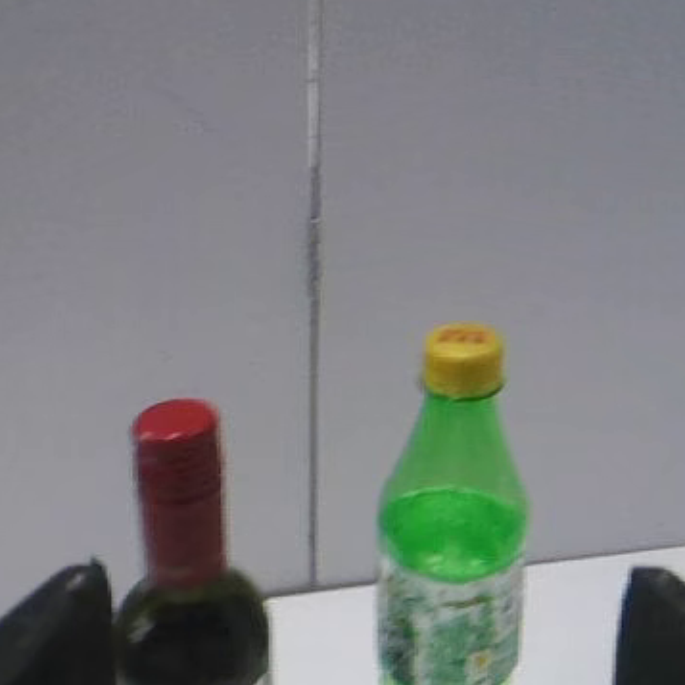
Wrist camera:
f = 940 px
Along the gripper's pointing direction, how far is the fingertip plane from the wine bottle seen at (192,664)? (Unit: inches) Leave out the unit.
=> 6.3
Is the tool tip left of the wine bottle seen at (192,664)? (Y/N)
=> N
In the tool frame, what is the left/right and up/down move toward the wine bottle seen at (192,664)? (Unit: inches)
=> left 2.1; down 4.9
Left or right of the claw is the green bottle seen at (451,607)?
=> right
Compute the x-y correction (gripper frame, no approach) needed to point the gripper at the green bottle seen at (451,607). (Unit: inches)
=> right 1.4; down 5.2
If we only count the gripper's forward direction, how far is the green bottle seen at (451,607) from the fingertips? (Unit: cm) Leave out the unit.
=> 20.5
